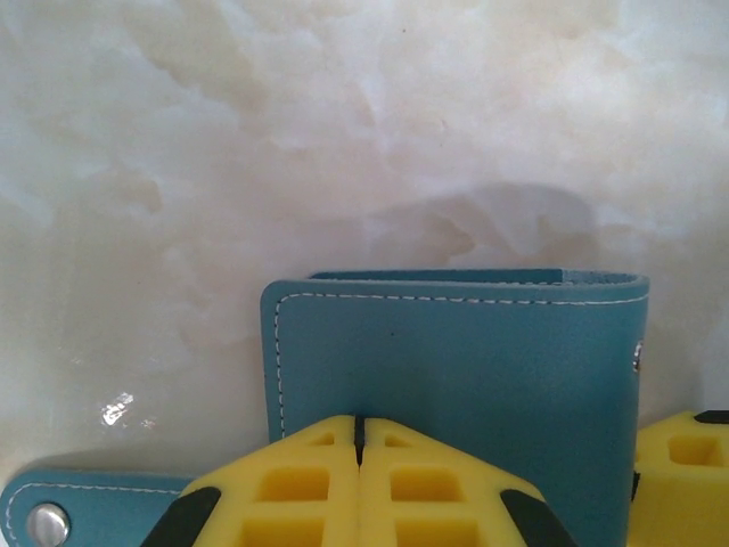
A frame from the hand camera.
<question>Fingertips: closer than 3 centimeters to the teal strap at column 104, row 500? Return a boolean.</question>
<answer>false</answer>
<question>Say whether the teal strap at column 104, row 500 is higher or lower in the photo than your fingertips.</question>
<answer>lower</answer>
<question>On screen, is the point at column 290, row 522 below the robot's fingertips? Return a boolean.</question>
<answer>true</answer>
